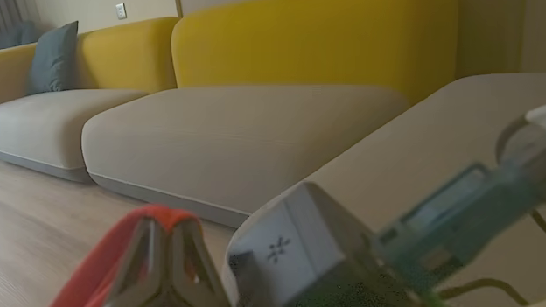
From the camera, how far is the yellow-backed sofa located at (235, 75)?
184.3 cm

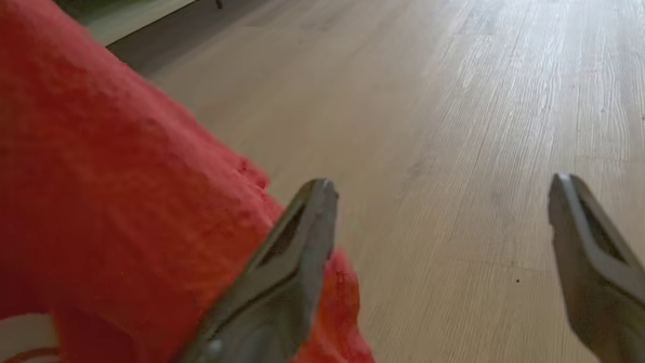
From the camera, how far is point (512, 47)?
138.0 cm

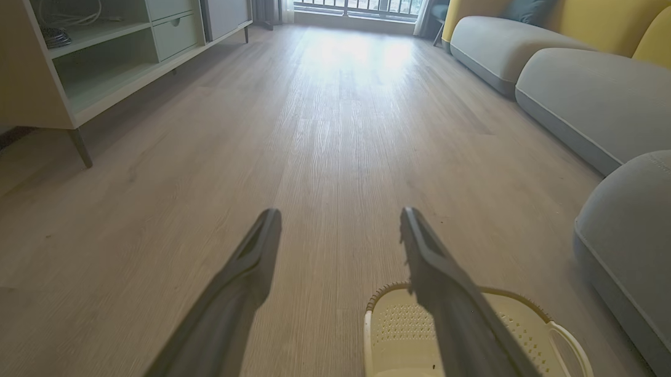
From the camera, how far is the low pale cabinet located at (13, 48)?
71.2 cm

